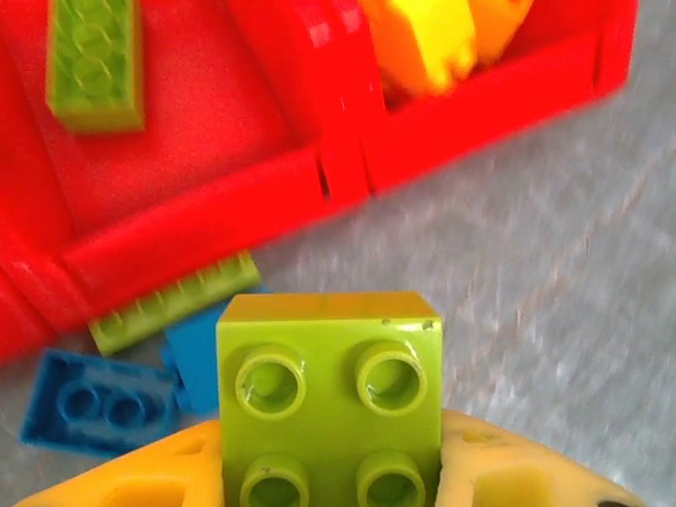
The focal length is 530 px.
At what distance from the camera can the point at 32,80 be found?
0.228 m

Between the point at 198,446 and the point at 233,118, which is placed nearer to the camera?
the point at 198,446

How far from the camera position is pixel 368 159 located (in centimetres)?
18.7

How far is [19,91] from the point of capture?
21.7 centimetres

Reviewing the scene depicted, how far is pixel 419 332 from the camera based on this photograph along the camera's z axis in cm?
7.4

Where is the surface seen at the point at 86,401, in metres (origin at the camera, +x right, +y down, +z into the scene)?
(-0.090, 0.053, 0.186)

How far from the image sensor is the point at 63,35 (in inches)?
8.27

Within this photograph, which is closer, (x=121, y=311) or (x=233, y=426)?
(x=233, y=426)

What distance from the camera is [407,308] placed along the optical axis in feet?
0.258

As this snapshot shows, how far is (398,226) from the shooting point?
0.747ft

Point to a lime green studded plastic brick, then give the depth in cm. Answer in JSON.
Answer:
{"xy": [331, 396], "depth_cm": 7.4}

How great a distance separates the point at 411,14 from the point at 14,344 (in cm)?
17.7

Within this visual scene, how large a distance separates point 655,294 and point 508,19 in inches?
5.25

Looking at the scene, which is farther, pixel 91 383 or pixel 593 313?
pixel 593 313

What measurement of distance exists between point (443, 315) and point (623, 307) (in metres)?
0.079

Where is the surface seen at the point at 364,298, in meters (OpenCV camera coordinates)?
(0.004, 0.007, 0.083)

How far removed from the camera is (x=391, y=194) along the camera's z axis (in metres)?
0.231

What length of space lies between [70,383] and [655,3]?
1.064ft
